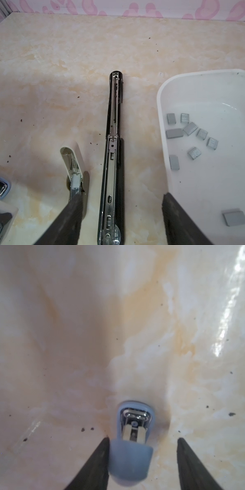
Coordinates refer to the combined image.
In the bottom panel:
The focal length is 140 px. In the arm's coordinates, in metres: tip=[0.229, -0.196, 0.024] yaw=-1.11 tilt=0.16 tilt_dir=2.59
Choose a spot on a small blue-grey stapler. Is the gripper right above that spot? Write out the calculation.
Small blue-grey stapler: at (131, 458)
Where the gripper would land: (143, 430)
Gap right in the image ≈ -0.004 m
Gap up in the image ≈ 0.014 m (measured parallel to the ground, though from here the point appears below the landing spot)
Image right, in the arm's axes = (cos(yaw), sin(yaw)) = (cos(-1.11), sin(-1.11)) = (0.445, -0.896)
Image up, in the arm's axes = (-sin(yaw), cos(yaw)) = (0.896, 0.445)
Move = gap right × image right + gap up × image up = -0.004 × (0.445, -0.896) + 0.014 × (0.896, 0.445) = (0.011, 0.010) m
Goal = tip + move = (0.229, -0.196) + (0.011, 0.010) = (0.240, -0.186) m
Length of the move = √(0.011² + 0.010²) = 0.015 m
Lined up (within 0.02 m)? 0.015 < 0.02, so yes
